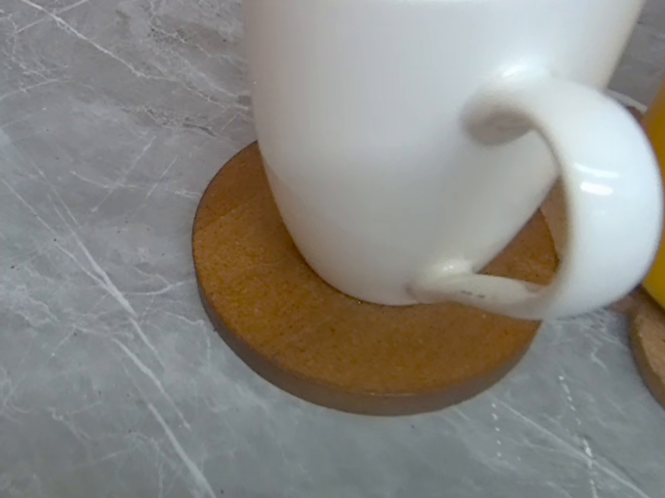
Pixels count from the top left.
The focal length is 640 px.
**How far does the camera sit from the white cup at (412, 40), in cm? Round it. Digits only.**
12

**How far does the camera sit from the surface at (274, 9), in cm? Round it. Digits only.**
13

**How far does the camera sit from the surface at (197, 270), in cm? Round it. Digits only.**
21

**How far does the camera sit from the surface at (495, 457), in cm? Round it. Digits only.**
19

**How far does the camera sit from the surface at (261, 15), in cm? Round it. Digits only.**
14

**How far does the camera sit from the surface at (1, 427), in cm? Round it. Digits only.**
18

